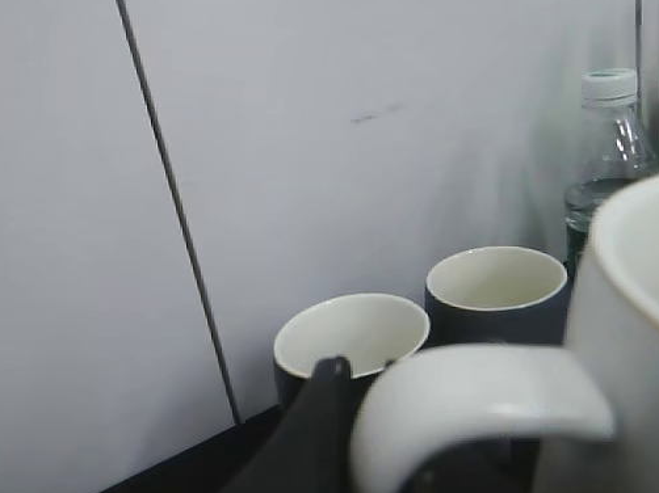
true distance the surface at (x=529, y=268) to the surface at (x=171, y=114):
8.7 in.
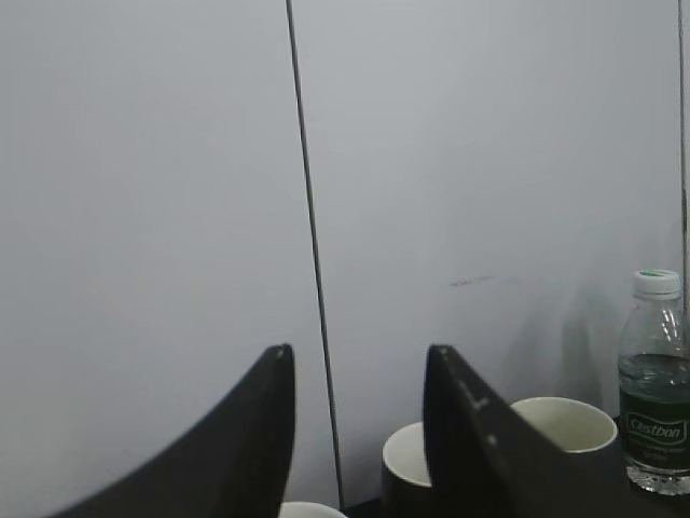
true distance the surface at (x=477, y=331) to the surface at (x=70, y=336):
12.7 in.
